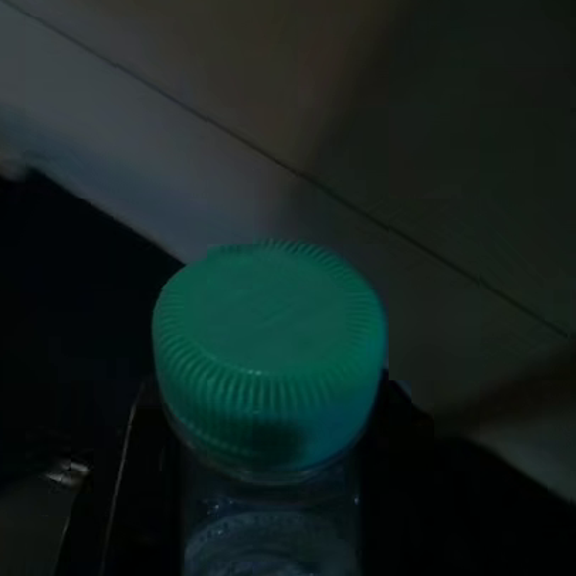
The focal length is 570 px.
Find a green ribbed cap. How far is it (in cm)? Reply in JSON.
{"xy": [271, 329], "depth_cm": 6.6}
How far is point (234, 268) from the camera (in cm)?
7.5
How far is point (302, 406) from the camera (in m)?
0.06
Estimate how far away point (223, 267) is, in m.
0.08
